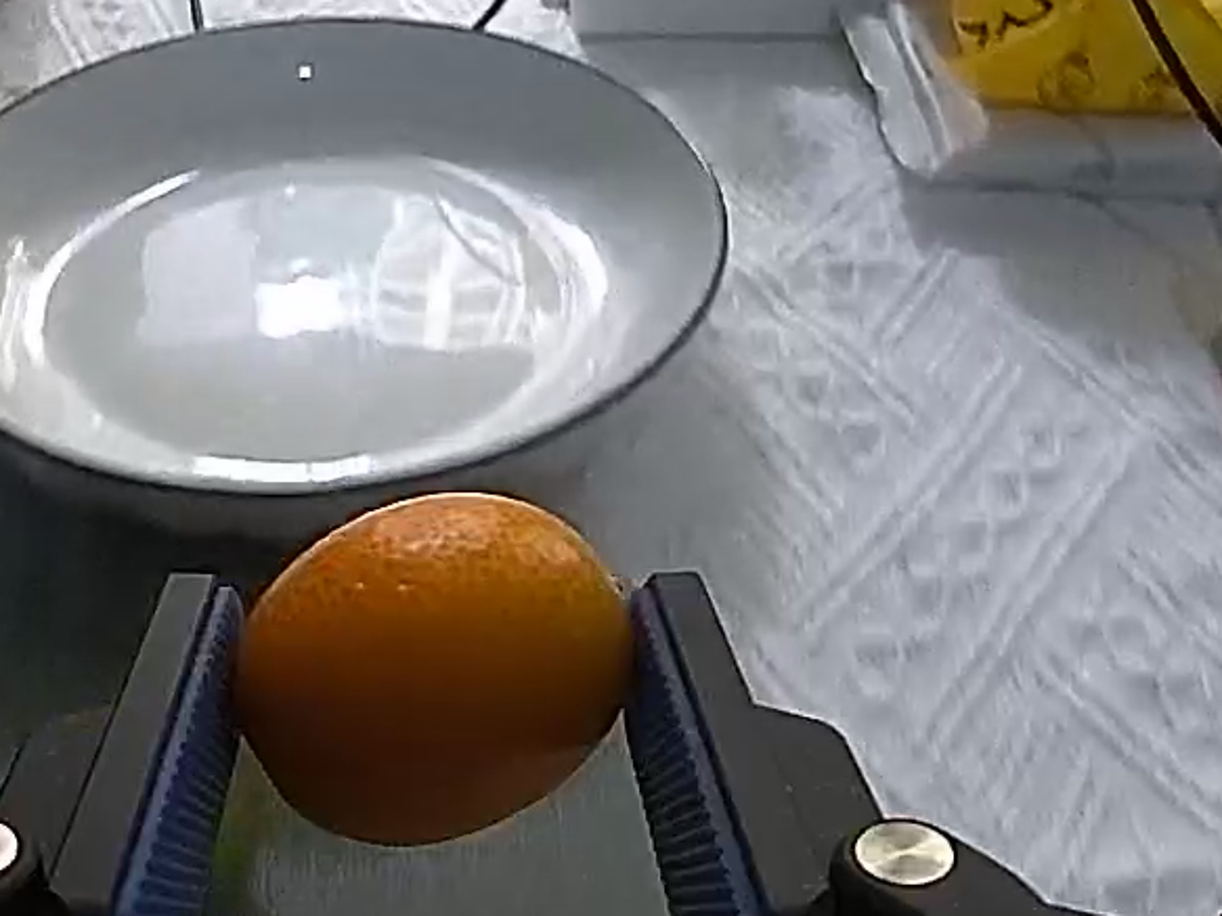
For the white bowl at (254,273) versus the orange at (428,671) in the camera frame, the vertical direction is up.
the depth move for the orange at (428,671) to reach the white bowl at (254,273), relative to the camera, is farther
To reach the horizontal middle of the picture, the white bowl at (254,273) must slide right.
